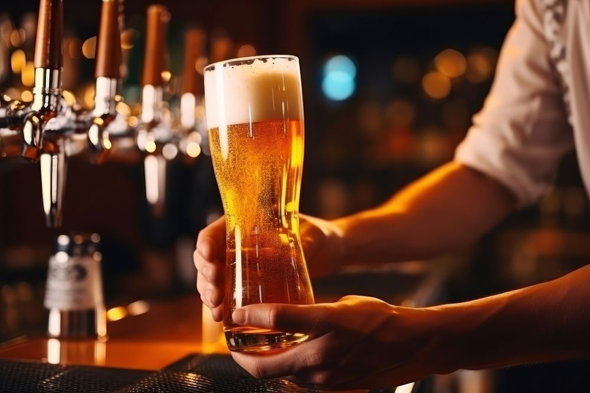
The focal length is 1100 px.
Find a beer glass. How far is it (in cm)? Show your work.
Location: (258, 189)
Endpoints: (253, 57), (265, 349)
Apparent size = √((265 - 253)² + (349 - 57)²) = 292 px
Real size ≈ 22.9 cm
Depth = focal length × real size / apparent size = 1100 × 22.9 / 292 = 86.3 cm
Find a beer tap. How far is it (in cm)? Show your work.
Location: (153, 111)
Endpoints: (154, 5), (154, 213)
Apparent size = 213 - 5 = 208 px
Real size ≈ 22.8 cm
Depth = focal length × real size / apparent size = 1100 × 22.8 / 208 = 120.6 cm
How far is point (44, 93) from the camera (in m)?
0.934
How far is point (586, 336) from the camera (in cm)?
83.2
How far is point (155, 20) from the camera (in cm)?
119.6
